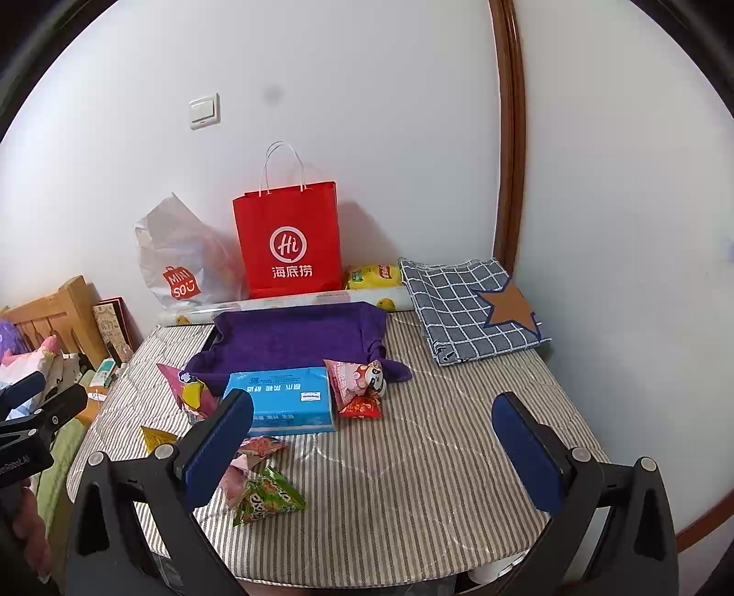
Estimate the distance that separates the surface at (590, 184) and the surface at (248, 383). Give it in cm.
70.2
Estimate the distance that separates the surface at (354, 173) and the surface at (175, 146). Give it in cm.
51.0
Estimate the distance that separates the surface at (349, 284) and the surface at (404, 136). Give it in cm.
40.2
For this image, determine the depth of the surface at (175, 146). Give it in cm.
52.3
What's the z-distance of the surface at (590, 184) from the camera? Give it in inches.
15.4
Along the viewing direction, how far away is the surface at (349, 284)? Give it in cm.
66.5
